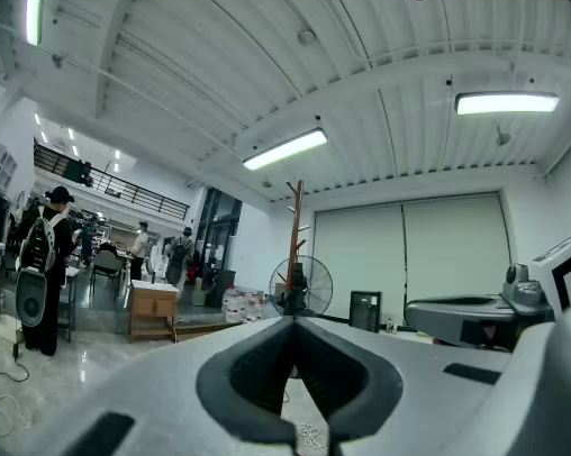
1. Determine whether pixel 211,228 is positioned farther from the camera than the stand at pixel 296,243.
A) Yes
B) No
A)
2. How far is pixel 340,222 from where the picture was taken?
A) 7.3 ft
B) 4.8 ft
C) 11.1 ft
C)
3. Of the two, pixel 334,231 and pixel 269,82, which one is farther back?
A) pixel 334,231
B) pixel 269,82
A)
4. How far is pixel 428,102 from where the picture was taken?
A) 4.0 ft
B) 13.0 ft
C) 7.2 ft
A)
